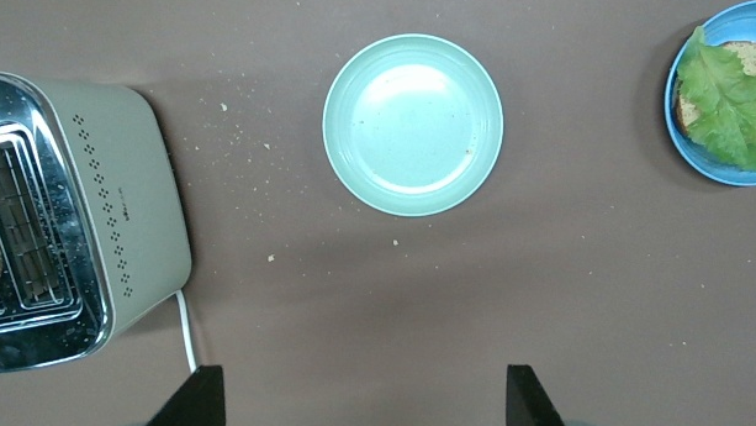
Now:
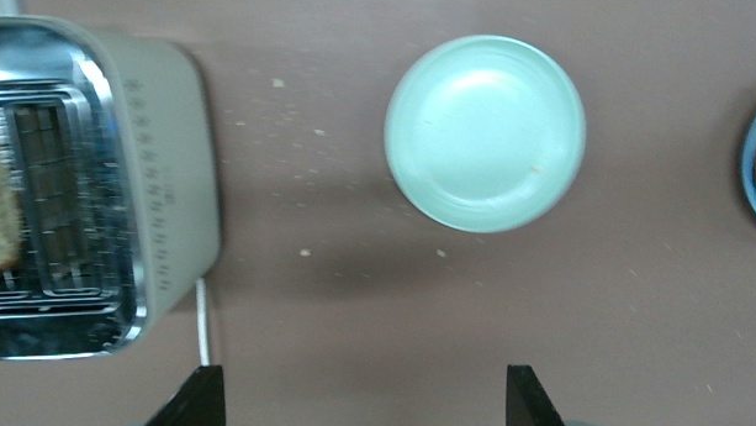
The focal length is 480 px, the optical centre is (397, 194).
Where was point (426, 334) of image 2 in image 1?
[395, 321]
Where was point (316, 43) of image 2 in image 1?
[252, 67]
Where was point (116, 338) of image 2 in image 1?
[88, 342]
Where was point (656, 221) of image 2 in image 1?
[596, 184]
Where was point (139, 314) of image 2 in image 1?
[104, 317]
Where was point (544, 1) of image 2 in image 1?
out of view
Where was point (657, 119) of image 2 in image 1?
[577, 87]
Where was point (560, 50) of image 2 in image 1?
[472, 38]
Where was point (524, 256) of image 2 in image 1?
[475, 234]
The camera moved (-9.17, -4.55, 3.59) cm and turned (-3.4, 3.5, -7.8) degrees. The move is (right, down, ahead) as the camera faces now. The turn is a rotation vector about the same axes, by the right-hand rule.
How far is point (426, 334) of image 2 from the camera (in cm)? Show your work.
Same point in image 1: (395, 321)
Lens distortion: small
Without the rotation = (395, 321) rotated by (3.4, -3.5, 7.8) degrees = (351, 288)
Disparity in x = 351 - 426 = -75 px
Pixels from centre = 351 - 397 = -46 px
Depth = (focal length * move right - pixels from centre * move ahead) / disparity = (480 * (-9.17) - (-46) * 3.59) / (-75) = (-4401.6 - (-165.14)) / (-75) = -4236.46 / (-75) = 56.5 cm
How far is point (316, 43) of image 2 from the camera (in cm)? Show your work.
Same point in image 1: (252, 67)
Lens distortion: small
Without the rotation = (252, 67) rotated by (3.4, -3.5, 7.8) degrees = (238, 12)
Disparity in x = 238 - 316 = -78 px
Pixels from centre = 238 - 397 = -159 px
Depth = (focal length * move right - pixels from centre * move ahead) / disparity = (480 * (-9.17) - (-159) * 3.59) / (-78) = (-4401.6 - (-570.81)) / (-78) = -3830.79 / (-78) = 49.1 cm
